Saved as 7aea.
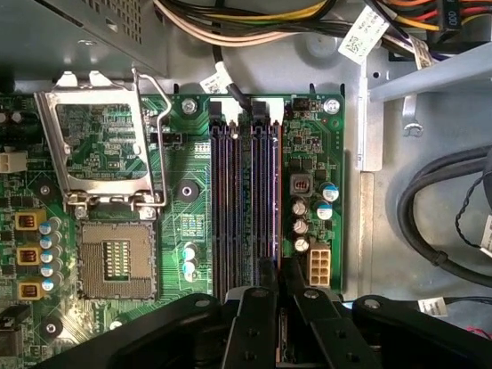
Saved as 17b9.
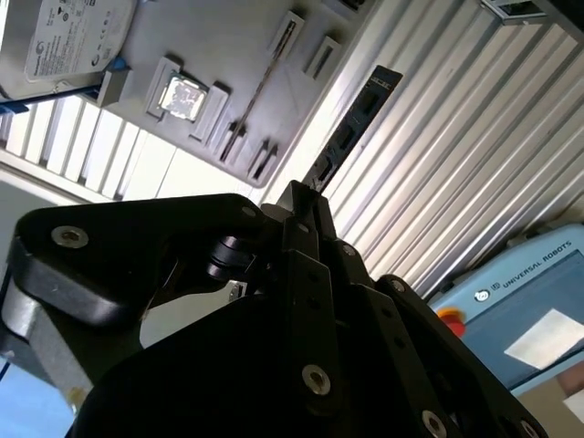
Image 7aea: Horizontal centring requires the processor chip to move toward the right.
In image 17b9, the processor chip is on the left.
